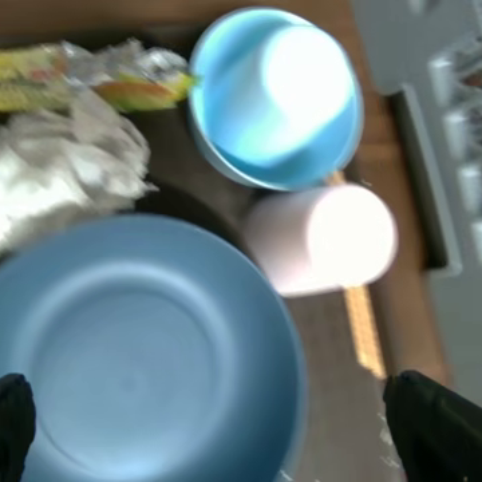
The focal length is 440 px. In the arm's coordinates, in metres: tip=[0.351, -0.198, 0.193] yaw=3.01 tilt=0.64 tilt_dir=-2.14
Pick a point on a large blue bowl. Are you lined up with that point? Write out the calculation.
Large blue bowl: at (119, 362)
Where the gripper would land if lowered straight down: (114, 326)
Gap right in the picture ≈ 0.005 m
Gap up in the picture ≈ -0.023 m
Picture right, in the arm's axes = (cos(yaw), sin(yaw)) = (cos(3.01), sin(3.01)) = (-0.991, 0.131)
Picture up, in the arm's axes = (-sin(yaw), cos(yaw)) = (-0.131, -0.991)
Move = gap right × picture right + gap up × picture up = 0.005 × (-0.991, 0.131) + (-0.023) × (-0.131, -0.991) = (-0.002, 0.023) m
Target = tip + move = (0.351, -0.198) + (-0.002, 0.023) = (0.349, -0.175) m
Distance to move = √((-0.002)² + 0.023²) = 0.023 m
Lined up (within 0.02 m)? 0.023 ≥ 0.02, so no
